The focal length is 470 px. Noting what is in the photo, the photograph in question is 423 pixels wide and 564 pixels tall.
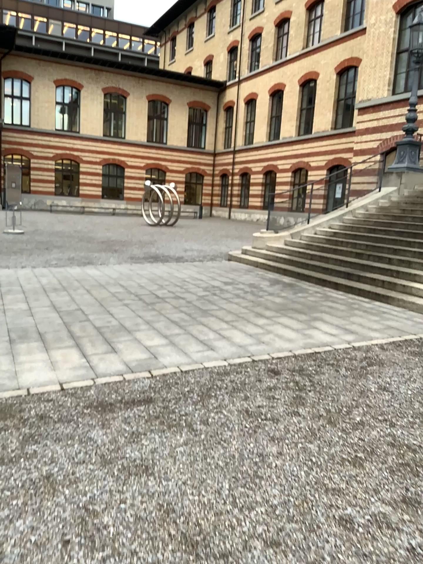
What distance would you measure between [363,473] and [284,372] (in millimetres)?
1583

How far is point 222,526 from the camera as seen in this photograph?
2164 millimetres

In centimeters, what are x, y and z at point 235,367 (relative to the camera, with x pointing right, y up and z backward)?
(23, -83, -425)

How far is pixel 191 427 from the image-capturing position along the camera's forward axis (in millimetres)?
3111

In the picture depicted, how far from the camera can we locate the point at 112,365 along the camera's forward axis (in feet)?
13.6

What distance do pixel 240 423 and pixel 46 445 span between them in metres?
1.24

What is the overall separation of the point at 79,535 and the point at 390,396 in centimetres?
255

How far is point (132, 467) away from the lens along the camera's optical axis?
2.62m

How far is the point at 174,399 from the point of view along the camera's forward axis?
356cm

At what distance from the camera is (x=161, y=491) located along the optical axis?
7.90 feet

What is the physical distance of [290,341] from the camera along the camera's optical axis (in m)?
4.97

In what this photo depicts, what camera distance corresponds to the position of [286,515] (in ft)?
7.41

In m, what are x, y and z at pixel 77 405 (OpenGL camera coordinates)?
(-0.96, -0.93, -3.40)

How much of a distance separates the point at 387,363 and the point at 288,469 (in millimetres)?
2177

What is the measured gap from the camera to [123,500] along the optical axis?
91.6 inches

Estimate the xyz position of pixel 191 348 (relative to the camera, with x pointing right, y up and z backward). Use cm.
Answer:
(-19, -71, -466)
